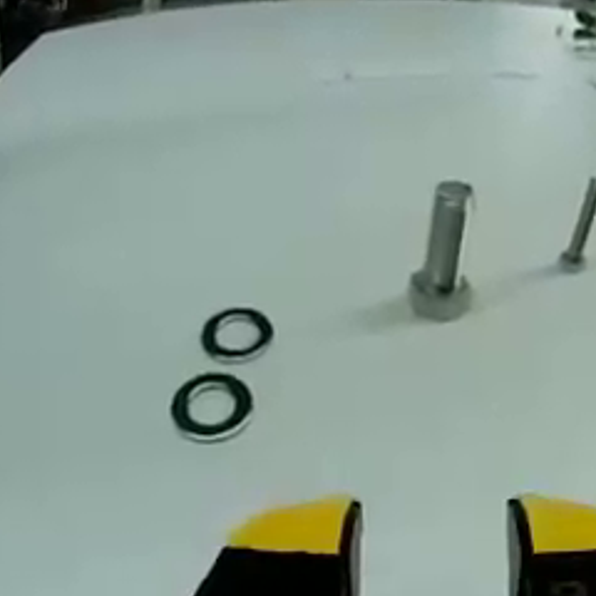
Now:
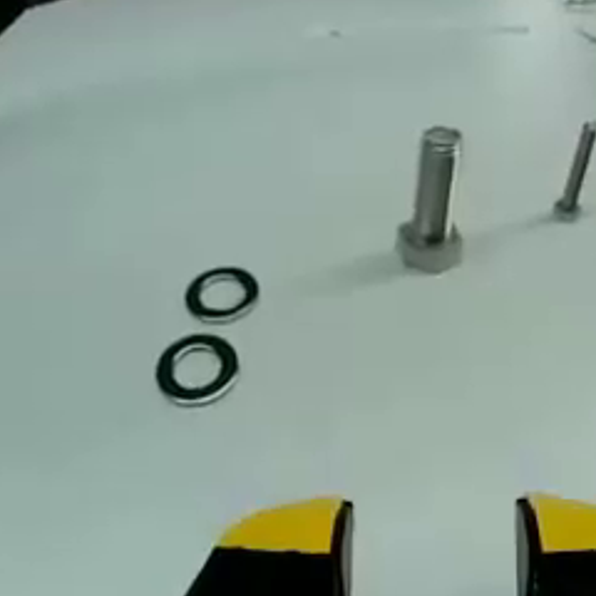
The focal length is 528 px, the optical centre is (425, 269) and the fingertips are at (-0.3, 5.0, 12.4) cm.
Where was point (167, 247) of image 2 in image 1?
[182, 285]
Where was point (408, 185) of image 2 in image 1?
[420, 235]
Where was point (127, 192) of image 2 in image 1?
[143, 228]
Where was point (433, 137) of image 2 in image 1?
[445, 192]
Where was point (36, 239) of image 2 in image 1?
[51, 269]
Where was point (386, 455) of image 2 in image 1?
[395, 492]
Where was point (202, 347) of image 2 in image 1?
[217, 385]
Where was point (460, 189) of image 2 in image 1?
[470, 242]
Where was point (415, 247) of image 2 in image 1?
[426, 295]
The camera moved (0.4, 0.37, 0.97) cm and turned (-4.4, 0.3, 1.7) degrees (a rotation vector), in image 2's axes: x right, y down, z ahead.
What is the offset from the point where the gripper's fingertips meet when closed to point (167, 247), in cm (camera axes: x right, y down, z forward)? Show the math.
In image 1: (182, 285)
Lens distortion: too large to triangulate
Depth by eye ≈ 25.5 cm
Right of the camera ≈ -13.6 cm
Down from the camera ≈ -1.2 cm
From the fingertips = (right, down, depth) − fingertips = (-13.6, -1.2, 25.5) − (-0.3, 5.0, 12.4) = (-13.3, -6.2, 13.1) cm
Between the fingers? no
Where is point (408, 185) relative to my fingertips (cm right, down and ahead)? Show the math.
In image 1: (420, 235)
Lens distortion: small
Corrected for the turn = (420, 235) rotated by (4.4, -0.3, -1.7) degrees = (416, 194)
Disparity in y = 194 − 185 = 9 px, too small to triangulate
Depth by eye ≈ 31.6 cm
Right of the camera = (x − centre x) × depth / focal length = (408 − 425) × 31.6 / 528 = -1.0 cm
Down from the camera = (y − centre y) × depth / focal length = (185 − 269) × 31.6 / 528 = -5.0 cm
From the fingertips = (right, down, depth) − fingertips = (-1.0, -5.0, 31.6) − (-0.3, 5.0, 12.4) = (-0.7, -10.0, 19.2) cm
Between the fingers? no
